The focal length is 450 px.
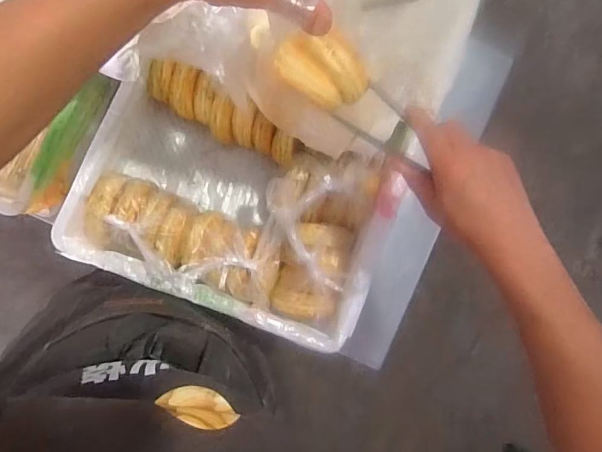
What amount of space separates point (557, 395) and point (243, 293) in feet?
1.28

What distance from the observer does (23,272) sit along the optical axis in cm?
154.2

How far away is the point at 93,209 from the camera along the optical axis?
60.9cm

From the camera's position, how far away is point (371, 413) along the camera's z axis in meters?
1.68

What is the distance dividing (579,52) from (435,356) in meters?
1.30

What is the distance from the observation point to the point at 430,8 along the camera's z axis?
0.69 metres

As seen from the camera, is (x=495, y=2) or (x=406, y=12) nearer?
(x=406, y=12)

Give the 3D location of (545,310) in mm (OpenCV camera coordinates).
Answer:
(214, 74, 396)

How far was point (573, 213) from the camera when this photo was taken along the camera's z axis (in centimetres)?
186.8

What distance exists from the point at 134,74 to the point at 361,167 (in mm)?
332

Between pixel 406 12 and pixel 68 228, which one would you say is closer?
pixel 68 228

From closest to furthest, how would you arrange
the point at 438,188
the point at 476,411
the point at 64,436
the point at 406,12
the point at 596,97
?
the point at 64,436 < the point at 438,188 < the point at 406,12 < the point at 476,411 < the point at 596,97

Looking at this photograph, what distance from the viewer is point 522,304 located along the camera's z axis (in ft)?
1.33

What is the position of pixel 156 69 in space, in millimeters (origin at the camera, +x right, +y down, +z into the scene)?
(-201, -219, 627)

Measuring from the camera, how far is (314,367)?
1.61 meters

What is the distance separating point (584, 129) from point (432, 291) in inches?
35.80

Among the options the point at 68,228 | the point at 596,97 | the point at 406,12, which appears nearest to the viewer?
the point at 68,228

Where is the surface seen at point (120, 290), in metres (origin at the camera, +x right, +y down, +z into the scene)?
(-0.247, 0.088, 0.616)

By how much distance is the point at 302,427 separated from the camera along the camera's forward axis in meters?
1.58

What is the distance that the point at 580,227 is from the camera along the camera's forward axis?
1.85m

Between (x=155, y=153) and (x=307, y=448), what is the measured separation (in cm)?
126.2

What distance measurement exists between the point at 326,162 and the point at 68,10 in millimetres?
420
